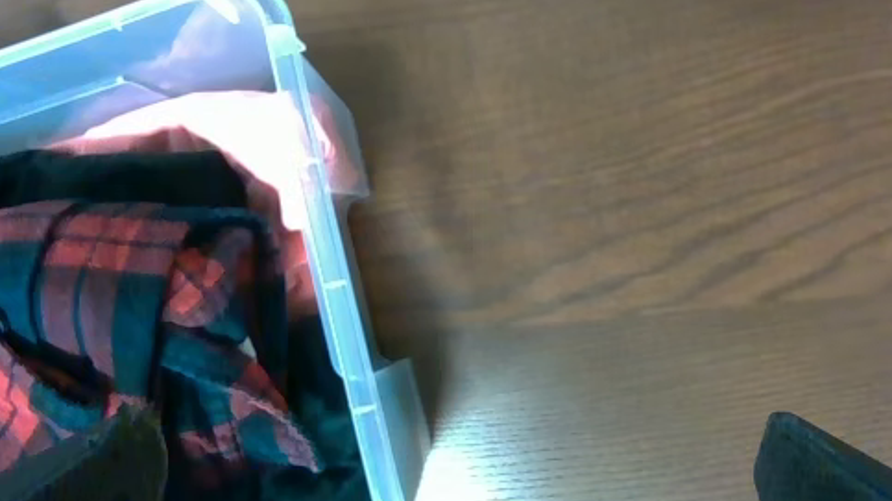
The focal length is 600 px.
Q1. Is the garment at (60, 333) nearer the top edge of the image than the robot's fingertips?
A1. yes

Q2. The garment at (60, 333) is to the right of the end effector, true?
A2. no

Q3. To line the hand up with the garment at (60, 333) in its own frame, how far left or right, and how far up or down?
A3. left by 158 millimeters, then down by 60 millimeters

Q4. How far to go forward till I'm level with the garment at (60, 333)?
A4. 123 millimeters

